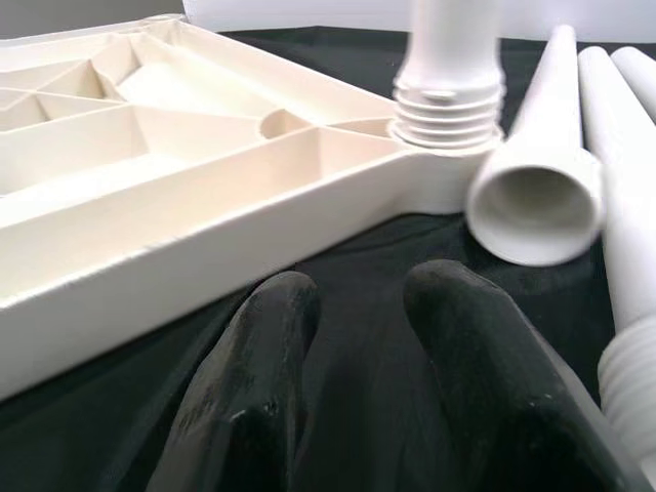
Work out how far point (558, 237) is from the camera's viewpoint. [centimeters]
around 15.1 cm
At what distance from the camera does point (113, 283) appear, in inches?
around 5.1 in
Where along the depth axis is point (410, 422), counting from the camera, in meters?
around 0.116 m
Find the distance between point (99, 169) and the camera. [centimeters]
around 23.7 cm
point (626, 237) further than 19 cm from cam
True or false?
false
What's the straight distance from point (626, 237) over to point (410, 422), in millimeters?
around 86 mm
